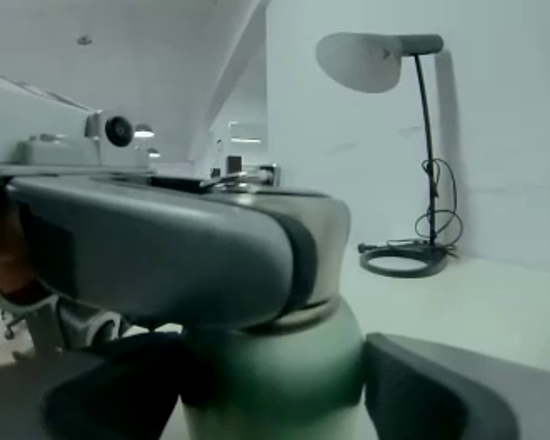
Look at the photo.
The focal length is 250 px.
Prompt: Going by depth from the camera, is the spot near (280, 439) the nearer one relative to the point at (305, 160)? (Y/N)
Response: Y.

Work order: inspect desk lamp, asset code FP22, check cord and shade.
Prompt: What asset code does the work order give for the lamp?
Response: FP22

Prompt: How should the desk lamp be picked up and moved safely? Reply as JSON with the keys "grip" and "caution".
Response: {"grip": "Hold the thin upright stem near the base and keep the lamp upright", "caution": "Keep the loose cord from snagging and avoid knocking the shade"}

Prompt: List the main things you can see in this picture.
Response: Desk lamp with cord, gripper, green and pale object, white table, wall

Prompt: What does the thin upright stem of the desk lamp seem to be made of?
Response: It seems to be made of dark-coloured metal.

